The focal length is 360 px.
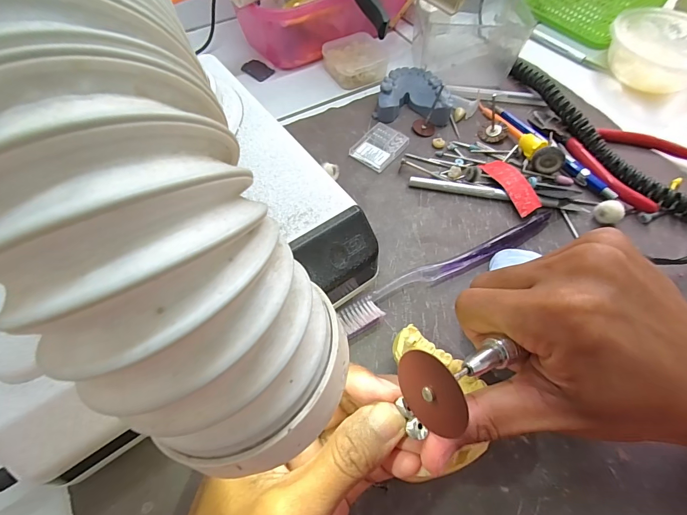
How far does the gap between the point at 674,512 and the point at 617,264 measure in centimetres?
15.6

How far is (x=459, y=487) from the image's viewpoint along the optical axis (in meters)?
0.19

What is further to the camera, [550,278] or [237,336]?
[550,278]

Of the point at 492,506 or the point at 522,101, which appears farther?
the point at 522,101

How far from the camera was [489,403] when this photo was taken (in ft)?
0.48

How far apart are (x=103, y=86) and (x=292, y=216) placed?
0.442ft

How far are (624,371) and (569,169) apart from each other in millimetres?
227

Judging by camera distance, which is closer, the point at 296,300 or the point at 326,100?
the point at 296,300

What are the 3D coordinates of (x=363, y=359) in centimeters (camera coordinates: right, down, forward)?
(1.2, 6.3, 22.5)

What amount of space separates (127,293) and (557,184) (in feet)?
1.07

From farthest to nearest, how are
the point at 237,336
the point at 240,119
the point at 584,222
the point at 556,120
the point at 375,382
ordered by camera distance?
the point at 556,120, the point at 584,222, the point at 240,119, the point at 375,382, the point at 237,336

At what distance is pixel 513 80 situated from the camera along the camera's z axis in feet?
1.21

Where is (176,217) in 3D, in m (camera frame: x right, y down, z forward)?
(-0.030, -0.007, 0.065)

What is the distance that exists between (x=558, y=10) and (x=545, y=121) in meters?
0.18

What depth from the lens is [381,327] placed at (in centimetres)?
23.5

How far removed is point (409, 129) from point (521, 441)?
0.846 feet

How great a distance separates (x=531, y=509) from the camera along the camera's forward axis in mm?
187

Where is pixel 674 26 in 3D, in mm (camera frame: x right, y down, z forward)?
(322, -225, 350)

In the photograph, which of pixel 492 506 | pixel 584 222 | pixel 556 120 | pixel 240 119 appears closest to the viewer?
pixel 492 506

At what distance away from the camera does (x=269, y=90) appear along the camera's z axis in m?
0.36

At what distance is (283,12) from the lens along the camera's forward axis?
0.34m

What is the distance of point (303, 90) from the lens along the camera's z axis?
362 millimetres

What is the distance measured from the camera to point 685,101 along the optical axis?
1.196ft
